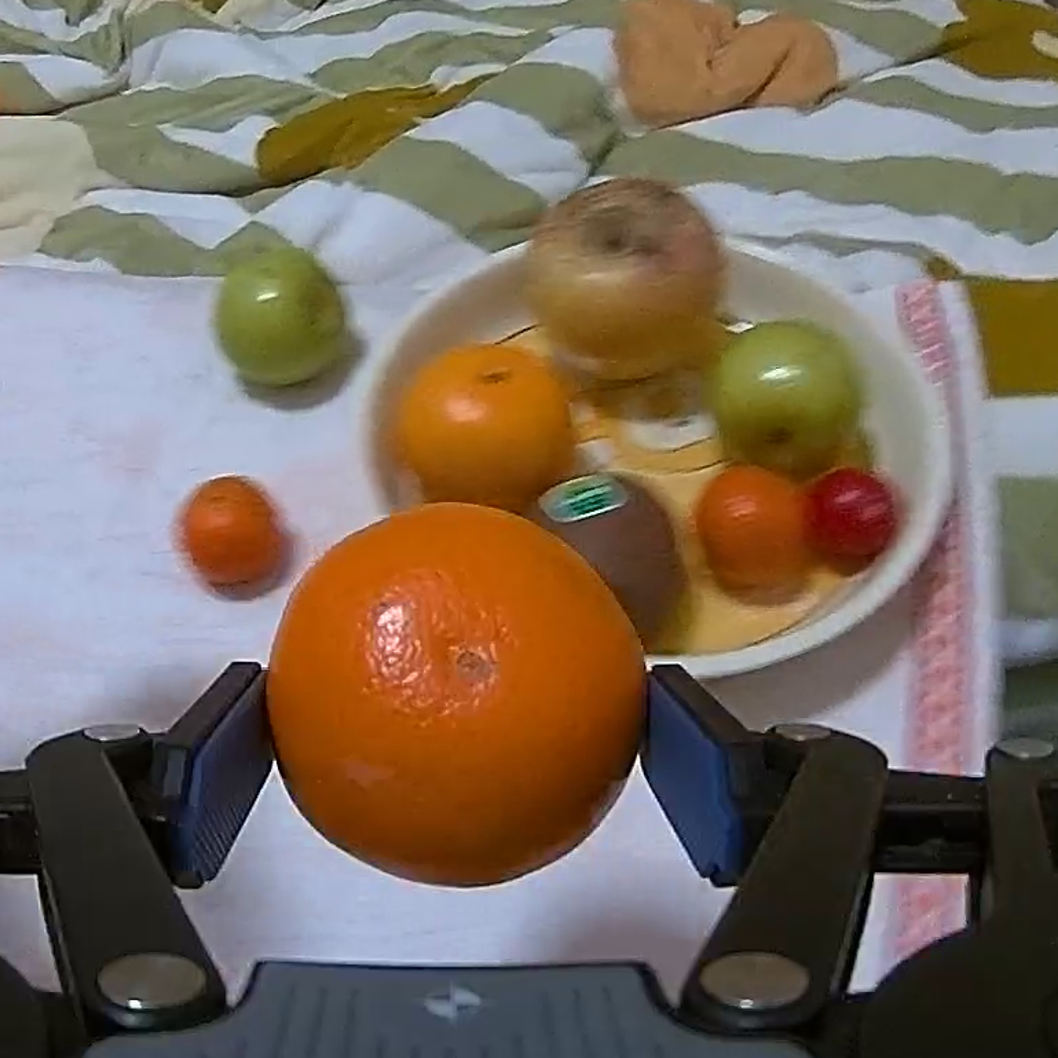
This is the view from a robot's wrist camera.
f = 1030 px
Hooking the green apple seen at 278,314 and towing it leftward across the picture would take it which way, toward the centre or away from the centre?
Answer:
away from the centre
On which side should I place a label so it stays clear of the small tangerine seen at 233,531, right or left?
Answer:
right
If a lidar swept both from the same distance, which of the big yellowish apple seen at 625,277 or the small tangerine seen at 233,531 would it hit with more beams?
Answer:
the big yellowish apple
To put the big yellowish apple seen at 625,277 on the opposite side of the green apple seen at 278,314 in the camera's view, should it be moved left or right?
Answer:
left
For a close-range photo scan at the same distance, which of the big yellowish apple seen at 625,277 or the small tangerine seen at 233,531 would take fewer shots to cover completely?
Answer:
the small tangerine
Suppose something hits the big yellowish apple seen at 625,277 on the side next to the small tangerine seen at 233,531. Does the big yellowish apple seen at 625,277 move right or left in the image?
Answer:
right
